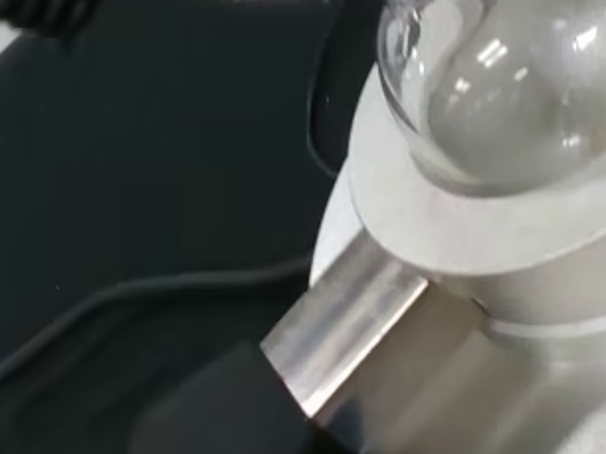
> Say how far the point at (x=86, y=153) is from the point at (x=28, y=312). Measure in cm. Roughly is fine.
9 cm
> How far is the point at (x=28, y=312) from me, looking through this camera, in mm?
512 mm
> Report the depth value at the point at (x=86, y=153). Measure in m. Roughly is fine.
0.56 m
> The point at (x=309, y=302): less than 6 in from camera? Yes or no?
no
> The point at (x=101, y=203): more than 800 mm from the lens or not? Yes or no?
no
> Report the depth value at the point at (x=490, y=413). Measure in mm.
191 mm
